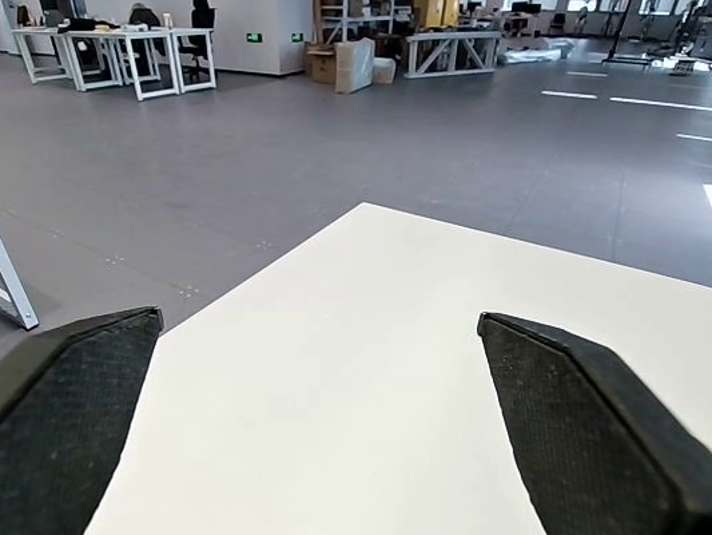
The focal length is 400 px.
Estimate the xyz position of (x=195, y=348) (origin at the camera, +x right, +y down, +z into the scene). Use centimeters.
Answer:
(-14.2, 7.2, 34.7)

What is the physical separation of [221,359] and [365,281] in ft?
0.579

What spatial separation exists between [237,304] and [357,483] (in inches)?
8.56

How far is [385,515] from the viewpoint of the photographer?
23.7cm

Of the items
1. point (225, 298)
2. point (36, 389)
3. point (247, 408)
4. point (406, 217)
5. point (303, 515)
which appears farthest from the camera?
point (406, 217)

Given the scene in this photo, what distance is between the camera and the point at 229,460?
0.260 m

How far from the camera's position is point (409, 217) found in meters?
0.585

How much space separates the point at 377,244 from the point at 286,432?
28.8 centimetres

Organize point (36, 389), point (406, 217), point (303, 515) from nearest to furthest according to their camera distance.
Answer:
point (36, 389), point (303, 515), point (406, 217)

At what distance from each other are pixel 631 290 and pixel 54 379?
20.07 inches

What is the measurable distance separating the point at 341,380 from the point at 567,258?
1.081 feet

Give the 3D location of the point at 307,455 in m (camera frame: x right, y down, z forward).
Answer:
(-0.033, 0.127, 0.267)

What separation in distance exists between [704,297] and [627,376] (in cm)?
48.8

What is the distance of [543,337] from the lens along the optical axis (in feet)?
0.253

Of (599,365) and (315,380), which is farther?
(315,380)

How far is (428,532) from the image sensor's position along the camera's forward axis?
231mm

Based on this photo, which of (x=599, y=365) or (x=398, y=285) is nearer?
(x=599, y=365)

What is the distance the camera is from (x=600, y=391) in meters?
0.062

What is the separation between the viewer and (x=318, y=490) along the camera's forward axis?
0.247 m

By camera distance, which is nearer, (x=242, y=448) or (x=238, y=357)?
(x=242, y=448)

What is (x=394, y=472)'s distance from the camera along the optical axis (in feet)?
0.854

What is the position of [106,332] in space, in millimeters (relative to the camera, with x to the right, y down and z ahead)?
(-47, 12, 74)

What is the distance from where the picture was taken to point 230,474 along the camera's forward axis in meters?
0.253
